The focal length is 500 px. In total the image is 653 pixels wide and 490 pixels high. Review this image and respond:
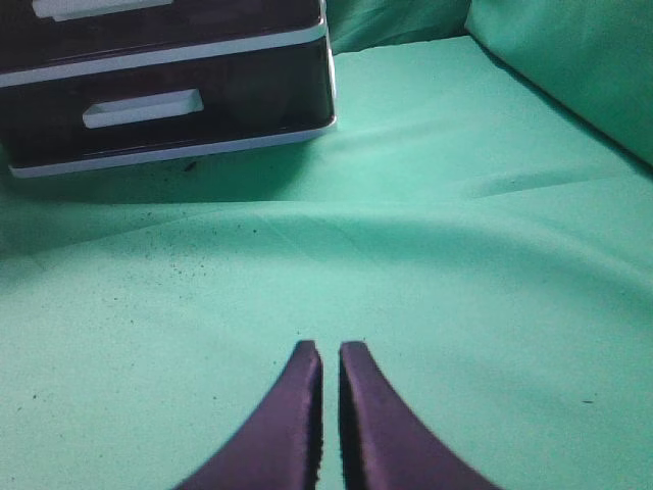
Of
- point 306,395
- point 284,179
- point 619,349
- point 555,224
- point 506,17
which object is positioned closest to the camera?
point 306,395

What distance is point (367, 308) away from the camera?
0.875ft

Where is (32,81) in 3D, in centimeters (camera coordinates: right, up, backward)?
(-22.0, 10.8, -37.5)

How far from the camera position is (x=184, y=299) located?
29.1 centimetres

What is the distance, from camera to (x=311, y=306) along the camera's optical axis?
273mm

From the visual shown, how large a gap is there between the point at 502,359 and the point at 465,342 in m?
0.018

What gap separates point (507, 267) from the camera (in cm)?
27.4

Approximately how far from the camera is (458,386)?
8.89 inches

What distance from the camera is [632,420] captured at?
204mm

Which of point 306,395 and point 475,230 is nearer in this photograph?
point 306,395

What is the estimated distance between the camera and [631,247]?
0.905 feet

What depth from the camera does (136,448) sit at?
22.4 centimetres

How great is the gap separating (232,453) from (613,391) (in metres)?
0.200

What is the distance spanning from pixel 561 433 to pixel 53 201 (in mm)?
378

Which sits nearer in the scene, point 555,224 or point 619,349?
point 619,349

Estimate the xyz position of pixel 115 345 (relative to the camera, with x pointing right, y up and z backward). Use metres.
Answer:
(-0.115, -0.064, -0.272)

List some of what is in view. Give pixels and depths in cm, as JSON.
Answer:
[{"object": "cabinet", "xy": [173, 91], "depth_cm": 38.1}]

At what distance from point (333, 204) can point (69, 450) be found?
20.1cm
